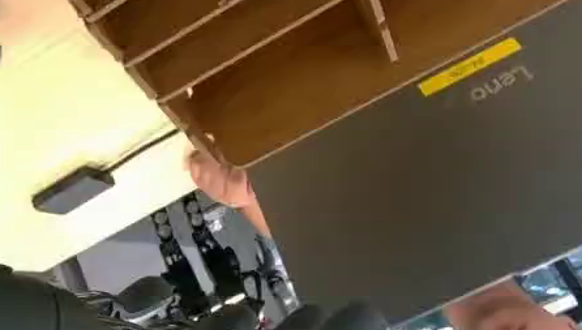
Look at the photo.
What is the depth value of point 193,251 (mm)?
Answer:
2601
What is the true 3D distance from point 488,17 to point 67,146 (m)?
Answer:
0.358
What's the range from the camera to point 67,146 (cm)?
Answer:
48.1
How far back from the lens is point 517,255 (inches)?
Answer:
13.9
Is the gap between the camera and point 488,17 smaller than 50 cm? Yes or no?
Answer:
yes
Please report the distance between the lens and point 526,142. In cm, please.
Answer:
38.4
